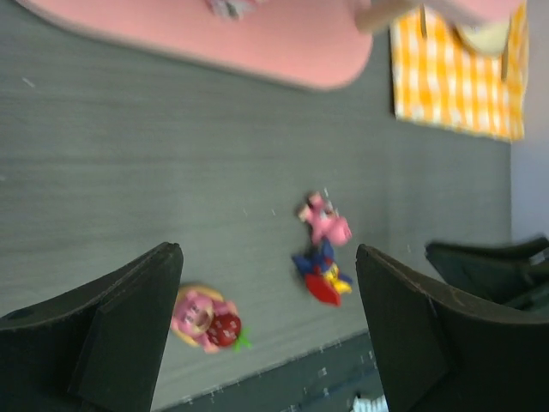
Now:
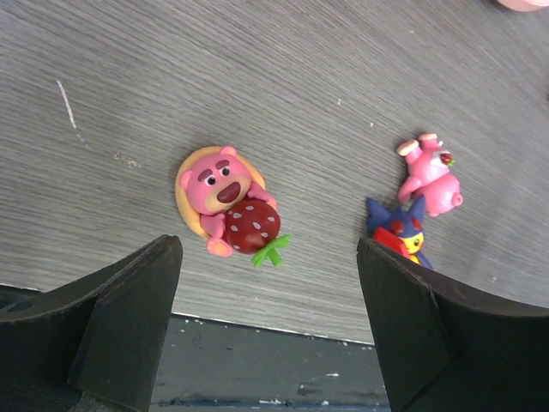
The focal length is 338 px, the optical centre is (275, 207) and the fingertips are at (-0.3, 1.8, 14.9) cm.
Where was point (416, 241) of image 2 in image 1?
[332, 270]
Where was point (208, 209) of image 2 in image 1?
[195, 334]
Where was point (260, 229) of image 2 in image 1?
[229, 333]
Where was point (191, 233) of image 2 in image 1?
[192, 346]
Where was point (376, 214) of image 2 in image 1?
[301, 265]
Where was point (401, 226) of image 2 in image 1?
[318, 267]
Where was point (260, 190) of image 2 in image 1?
[220, 304]
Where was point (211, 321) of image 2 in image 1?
[228, 386]
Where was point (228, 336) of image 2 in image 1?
[242, 388]
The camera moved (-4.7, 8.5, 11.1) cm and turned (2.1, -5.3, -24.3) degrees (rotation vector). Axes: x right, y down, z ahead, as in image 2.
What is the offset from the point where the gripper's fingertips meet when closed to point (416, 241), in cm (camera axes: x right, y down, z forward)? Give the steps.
In image 1: (332, 270)
Lens distortion: small
Corrected for the turn = (332, 270) rotated by (-2.1, 5.3, 24.3) degrees = (330, 309)
Disparity in x = 330 - 416 = -86 px
Pixels from centre = 330 - 275 = 55 px
Depth = (focal length * move right - pixels from centre * move ahead) / disparity = (338 * (-4.7) - 55 * 11.1) / (-86) = (-1588.6 - 610.5) / (-86) = -2199.1 / (-86) = 25.6 cm
Right of the camera = (x - centre x) * depth / focal length = (416 - 275) * 25.6 / 338 = 10.7 cm
Down from the camera = (y - centre y) * depth / focal length = (241 - 207) * 25.6 / 338 = 2.6 cm
Offset = (right, down, depth) - fingertips = (10.7, 2.6, 25.6) - (-0.3, 1.8, 14.9) = (11.0, 0.8, 10.7) cm
Between the fingers? no
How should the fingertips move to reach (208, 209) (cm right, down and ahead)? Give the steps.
In image 1: (195, 334)
Lens distortion: small
Corrected for the turn = (195, 334) rotated by (-2.1, 5.3, 24.3) degrees = (179, 307)
Disparity in y = 307 - 209 = 98 px
Pixels from centre = 307 - 207 = 100 px
Depth = (focal length * move down - pixels from centre * move ahead) / disparity = (338 * 8.5 - 100 * 11.1) / 98 = (2873 - 1110) / 98 = 1763 / 98 = 18.0 cm
Right of the camera = (x - centre x) * depth / focal length = (208 - 275) * 18.0 / 338 = -3.6 cm
Down from the camera = (y - centre y) * depth / focal length = (209 - 207) * 18.0 / 338 = 0.1 cm
Offset = (right, down, depth) - fingertips = (-3.6, 0.1, 18.0) - (-0.3, 1.8, 14.9) = (-3.3, -1.7, 3.1) cm
Between the fingers? no
